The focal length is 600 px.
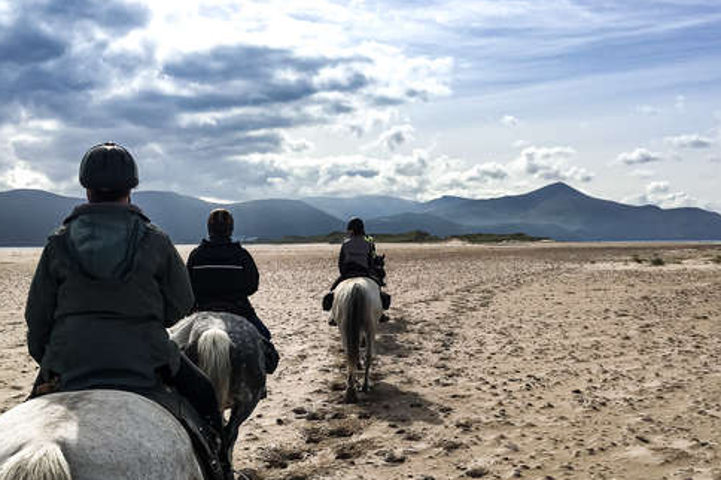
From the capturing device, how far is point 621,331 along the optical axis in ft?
54.0

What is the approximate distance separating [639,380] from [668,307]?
37.8ft

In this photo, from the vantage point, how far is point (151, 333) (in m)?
4.29

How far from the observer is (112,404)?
12.2 ft

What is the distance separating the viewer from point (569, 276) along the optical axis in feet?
117

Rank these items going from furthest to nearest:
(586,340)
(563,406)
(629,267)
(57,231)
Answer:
(629,267) > (586,340) > (563,406) > (57,231)

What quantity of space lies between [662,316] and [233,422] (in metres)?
16.6

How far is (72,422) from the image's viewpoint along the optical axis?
11.1ft

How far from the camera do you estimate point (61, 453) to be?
311 cm

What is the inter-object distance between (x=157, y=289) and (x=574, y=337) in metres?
13.8

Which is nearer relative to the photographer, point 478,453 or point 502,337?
point 478,453

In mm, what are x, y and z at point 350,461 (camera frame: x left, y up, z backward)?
(122, -2886, -7769)

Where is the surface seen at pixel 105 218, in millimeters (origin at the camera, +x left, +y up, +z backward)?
(1752, 146, -4220)

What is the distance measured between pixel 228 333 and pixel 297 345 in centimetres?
898

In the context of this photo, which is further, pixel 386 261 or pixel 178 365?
pixel 386 261

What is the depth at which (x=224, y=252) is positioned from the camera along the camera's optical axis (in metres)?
7.94

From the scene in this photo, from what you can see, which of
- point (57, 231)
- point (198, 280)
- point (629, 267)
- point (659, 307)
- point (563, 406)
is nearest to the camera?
point (57, 231)

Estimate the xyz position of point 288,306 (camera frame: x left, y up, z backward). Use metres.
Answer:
(2.82, -2.62, -23.67)

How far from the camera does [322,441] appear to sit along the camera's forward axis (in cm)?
858

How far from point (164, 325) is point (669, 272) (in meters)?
39.9

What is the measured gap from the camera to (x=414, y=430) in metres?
8.94

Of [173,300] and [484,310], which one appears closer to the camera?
[173,300]

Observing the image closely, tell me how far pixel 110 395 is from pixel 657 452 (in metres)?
6.87
